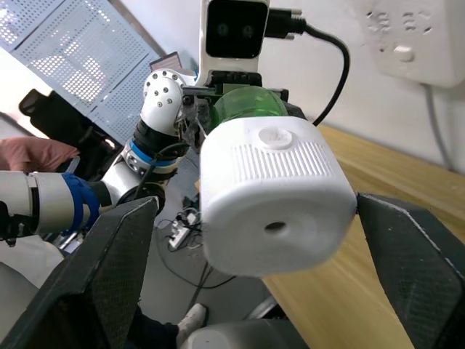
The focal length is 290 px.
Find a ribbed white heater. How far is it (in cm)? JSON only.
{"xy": [278, 200], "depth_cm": 8.8}
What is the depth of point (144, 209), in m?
0.090
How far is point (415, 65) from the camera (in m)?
0.281
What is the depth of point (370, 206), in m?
0.089
